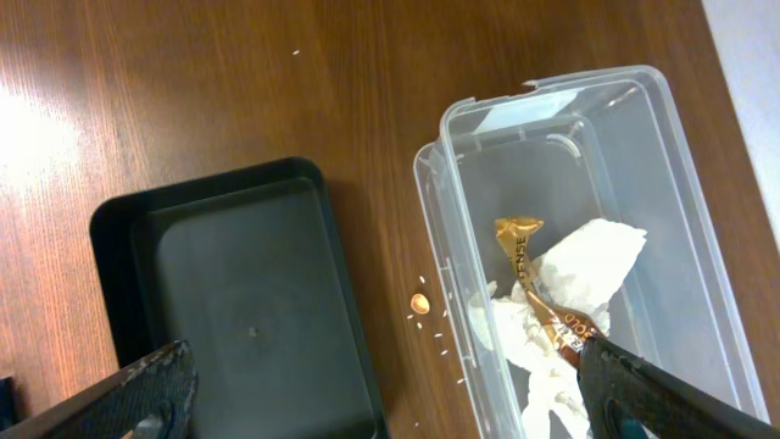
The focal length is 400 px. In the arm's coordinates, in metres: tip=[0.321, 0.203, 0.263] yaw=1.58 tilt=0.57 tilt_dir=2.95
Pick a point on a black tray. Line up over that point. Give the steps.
Black tray: at (221, 260)
Where the gripper would land: (352, 288)
Offset right in the image: about -0.117 m
Offset up in the image: about 0.024 m
Image right, in the arm's axes = (cos(yaw), sin(yaw)) = (cos(1.58), sin(1.58)) = (-0.009, 1.000)
Image up, in the arm's axes = (-sin(yaw), cos(yaw)) = (-1.000, -0.009)
Move = offset right * image right + offset up * image up = -0.117 * (-0.009, 1.000) + 0.024 * (-1.000, -0.009) = (-0.023, -0.117) m
New position = tip + move = (0.321, 0.203) + (-0.023, -0.117) = (0.298, 0.086) m
Distance to move = sqrt((-0.023)^2 + (-0.117)^2) = 0.119 m
Lined up already (within 0.02 m)? 0.119 >= 0.02, so no
